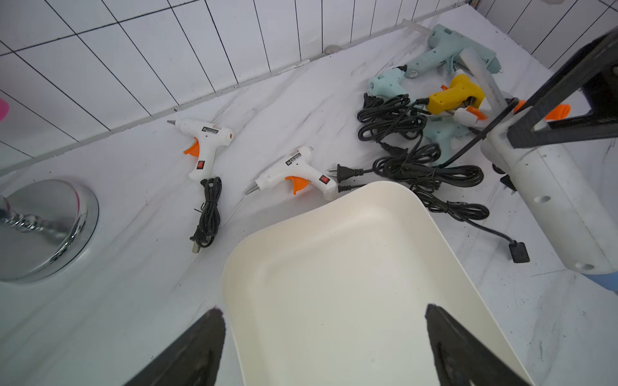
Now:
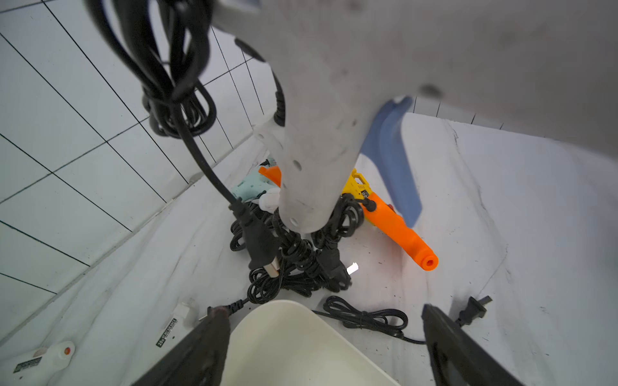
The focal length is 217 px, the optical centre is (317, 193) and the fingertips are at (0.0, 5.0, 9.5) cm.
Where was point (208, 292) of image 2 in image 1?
[326, 151]
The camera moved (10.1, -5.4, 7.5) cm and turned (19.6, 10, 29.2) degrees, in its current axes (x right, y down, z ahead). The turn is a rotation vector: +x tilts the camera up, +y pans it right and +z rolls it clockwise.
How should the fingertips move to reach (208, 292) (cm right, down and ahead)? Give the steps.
Same point in image 1: (326, 151)
Lens distortion: small
Without the rotation = (326, 151) rotated by (-19.6, -10, -29.2) degrees = (286, 234)
Parallax in x = 286 - 208 = 78 px
Pixels from centre = 286 - 317 = -31 px
Depth = (focal length · move right - pixels from centre · move ahead) / parallax = (217 · 10.1 - (-31) · 7.5) / 78 = (2191.7 - (-232.5)) / 78 = 2424.2 / 78 = 31.1 cm
Right of the camera ≈ -15.7 cm
Down from the camera ≈ 13.3 cm
Offset = (right, down, depth) - fingertips = (-15.7, 13.3, 31.1) - (0.0, 5.0, 9.5) = (-15.7, 8.3, 21.6) cm
Between the fingers? no
